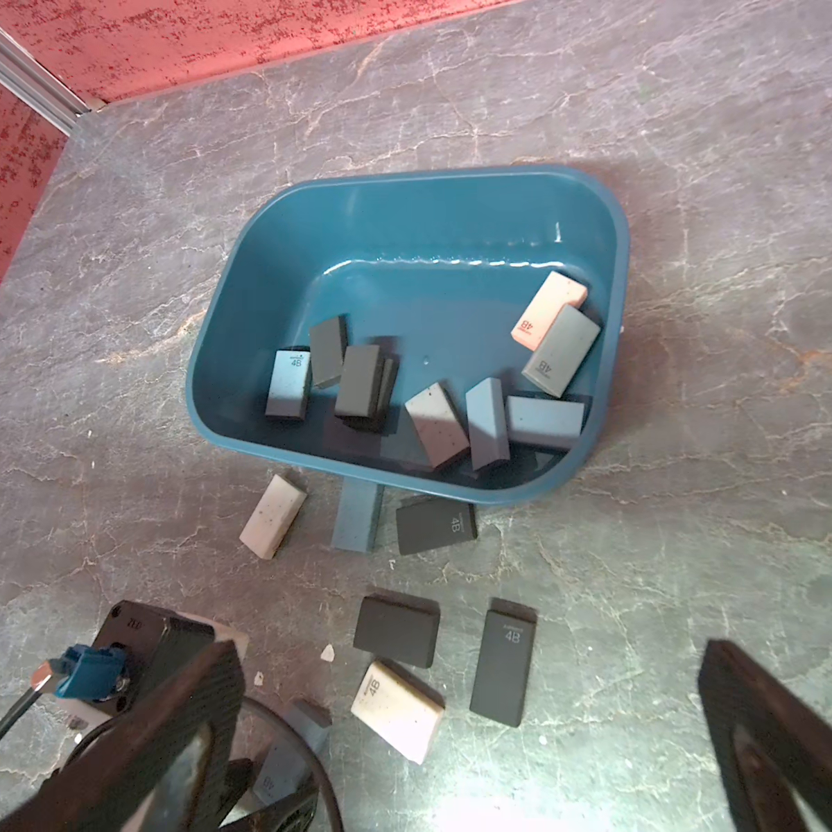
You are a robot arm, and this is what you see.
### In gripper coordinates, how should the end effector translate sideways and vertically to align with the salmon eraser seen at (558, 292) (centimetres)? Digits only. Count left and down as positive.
[-5.1, -2.1]

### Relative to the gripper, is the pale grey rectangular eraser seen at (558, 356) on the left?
No

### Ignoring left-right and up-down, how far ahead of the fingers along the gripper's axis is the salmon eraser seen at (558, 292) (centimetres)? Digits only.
21.4

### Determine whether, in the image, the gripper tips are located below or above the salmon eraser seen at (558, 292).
Below

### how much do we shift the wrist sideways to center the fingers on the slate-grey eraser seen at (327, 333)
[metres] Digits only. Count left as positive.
+0.101

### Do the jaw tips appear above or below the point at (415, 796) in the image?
Above

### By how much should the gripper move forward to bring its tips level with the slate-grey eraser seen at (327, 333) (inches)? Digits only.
9.8

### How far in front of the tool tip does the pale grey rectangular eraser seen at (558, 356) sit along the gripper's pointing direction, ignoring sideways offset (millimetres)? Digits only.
182

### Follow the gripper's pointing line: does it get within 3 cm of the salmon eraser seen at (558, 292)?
No

